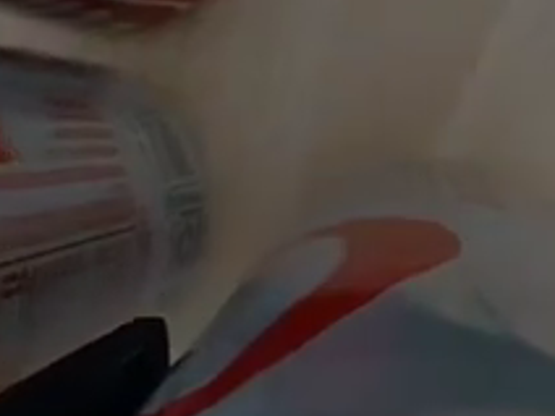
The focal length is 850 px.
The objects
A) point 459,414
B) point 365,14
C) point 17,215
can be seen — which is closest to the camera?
point 459,414

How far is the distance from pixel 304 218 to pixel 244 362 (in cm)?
11.2

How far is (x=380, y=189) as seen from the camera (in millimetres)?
181

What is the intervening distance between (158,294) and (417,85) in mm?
71

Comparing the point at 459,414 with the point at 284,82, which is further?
the point at 284,82

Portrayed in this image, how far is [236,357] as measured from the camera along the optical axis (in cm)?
8.1

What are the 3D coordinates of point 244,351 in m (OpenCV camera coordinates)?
(-0.003, 0.014, 0.081)

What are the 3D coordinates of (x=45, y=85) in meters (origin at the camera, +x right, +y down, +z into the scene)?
(-0.034, -0.018, 0.131)

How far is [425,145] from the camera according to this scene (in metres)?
0.184

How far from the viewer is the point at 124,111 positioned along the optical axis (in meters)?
0.156

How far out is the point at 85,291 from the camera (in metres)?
0.128

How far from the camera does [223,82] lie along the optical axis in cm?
19.1

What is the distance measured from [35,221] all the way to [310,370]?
0.052 metres

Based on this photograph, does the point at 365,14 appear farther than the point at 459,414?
Yes

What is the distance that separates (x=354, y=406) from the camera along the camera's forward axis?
0.232 feet

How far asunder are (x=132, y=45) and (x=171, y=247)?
0.052 m

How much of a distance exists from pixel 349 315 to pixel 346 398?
11 millimetres

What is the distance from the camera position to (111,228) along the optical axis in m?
0.135

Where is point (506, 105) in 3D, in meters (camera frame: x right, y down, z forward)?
(0.050, -0.022, 0.181)

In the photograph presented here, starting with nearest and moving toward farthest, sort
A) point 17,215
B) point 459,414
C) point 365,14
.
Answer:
point 459,414 → point 17,215 → point 365,14

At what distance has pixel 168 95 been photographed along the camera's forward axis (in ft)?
0.625
